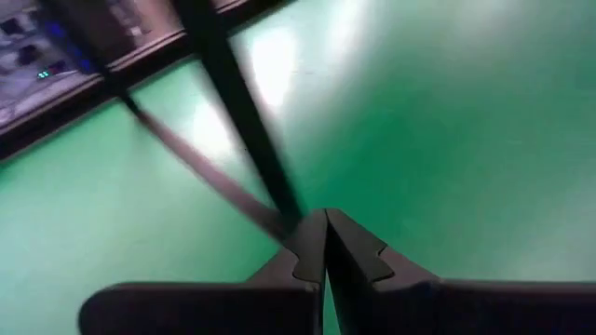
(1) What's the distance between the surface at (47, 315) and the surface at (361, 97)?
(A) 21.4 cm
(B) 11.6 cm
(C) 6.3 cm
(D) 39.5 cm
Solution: (A) 21.4 cm
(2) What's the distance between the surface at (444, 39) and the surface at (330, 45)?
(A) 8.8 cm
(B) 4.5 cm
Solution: (A) 8.8 cm
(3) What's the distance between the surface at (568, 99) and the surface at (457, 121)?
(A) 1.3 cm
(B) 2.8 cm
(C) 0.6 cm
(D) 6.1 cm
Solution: (D) 6.1 cm
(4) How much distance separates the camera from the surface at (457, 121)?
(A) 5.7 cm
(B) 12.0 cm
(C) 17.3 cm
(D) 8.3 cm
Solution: (C) 17.3 cm
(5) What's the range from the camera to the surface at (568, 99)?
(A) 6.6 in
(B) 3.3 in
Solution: (A) 6.6 in
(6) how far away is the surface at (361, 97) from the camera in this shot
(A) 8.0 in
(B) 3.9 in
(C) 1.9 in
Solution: (A) 8.0 in
